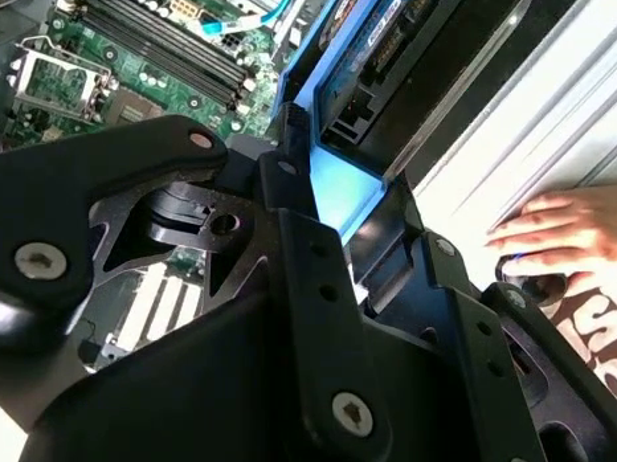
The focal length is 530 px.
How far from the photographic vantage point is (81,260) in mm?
70

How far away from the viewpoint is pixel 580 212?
45.2 centimetres

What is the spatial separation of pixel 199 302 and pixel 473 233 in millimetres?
268

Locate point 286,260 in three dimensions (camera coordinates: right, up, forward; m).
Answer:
(-0.004, -0.005, 0.085)

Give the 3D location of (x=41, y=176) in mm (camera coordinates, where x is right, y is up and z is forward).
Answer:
(-40, 8, 78)

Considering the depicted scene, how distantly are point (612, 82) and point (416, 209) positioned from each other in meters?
0.37

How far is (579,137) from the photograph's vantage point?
450 millimetres

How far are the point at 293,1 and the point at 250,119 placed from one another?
0.574 ft

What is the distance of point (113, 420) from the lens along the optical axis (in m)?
0.06

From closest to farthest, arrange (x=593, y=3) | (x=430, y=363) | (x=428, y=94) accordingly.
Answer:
(x=430, y=363) < (x=428, y=94) < (x=593, y=3)

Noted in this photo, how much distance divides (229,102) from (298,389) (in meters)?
0.37

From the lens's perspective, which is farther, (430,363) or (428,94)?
(428,94)

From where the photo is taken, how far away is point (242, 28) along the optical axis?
0.34 meters

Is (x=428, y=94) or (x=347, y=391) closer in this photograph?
(x=347, y=391)

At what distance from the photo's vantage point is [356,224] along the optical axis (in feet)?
0.50

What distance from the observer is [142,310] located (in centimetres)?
45.6

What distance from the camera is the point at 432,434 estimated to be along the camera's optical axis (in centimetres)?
7.9

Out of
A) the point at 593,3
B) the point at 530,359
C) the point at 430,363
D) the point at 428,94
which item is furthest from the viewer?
the point at 593,3

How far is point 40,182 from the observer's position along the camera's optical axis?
77 millimetres

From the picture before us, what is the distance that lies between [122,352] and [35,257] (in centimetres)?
37.8

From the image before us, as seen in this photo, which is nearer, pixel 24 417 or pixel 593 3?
pixel 24 417

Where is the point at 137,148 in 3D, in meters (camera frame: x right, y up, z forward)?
(-0.031, 0.015, 0.094)

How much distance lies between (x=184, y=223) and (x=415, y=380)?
5.4 centimetres
